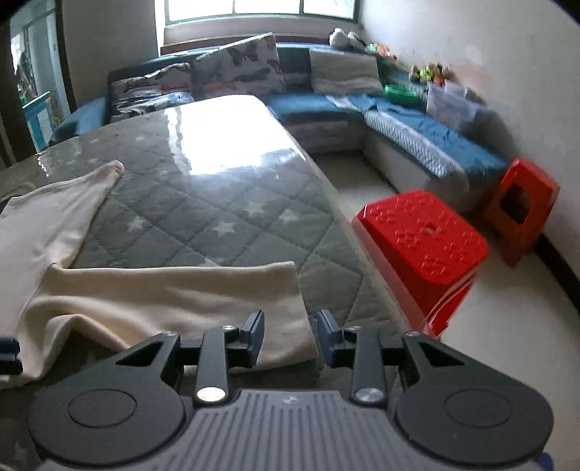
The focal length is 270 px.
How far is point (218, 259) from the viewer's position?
0.220 m

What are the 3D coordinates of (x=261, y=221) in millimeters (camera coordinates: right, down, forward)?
(-28, -27, 254)

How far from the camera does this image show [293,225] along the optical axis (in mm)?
253

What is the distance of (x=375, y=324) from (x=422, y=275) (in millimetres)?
346

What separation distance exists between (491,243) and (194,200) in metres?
1.560

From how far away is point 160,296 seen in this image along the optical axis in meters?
0.187

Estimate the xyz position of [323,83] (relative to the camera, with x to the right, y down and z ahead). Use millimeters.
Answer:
(244, -1279, 1753)

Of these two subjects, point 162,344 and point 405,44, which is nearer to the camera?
point 162,344

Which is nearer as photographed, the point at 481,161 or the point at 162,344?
the point at 162,344

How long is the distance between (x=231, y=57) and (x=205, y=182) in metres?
1.787

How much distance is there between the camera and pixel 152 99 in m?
1.389

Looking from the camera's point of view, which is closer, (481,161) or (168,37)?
(481,161)

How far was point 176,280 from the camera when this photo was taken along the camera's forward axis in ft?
0.632

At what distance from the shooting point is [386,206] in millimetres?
609

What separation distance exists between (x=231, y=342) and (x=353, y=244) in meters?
0.167

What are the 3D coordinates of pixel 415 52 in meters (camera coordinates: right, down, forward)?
(1.070, -1.714, 1.665)

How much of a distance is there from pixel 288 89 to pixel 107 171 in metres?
1.881

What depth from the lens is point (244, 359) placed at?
9.4 cm

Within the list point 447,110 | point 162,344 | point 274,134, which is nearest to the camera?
point 162,344

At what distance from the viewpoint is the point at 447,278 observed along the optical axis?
46.9 cm

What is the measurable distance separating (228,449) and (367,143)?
70.66 inches

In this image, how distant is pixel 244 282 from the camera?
0.194 metres

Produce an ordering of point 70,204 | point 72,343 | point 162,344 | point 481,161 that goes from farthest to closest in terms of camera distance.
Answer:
point 481,161, point 70,204, point 72,343, point 162,344
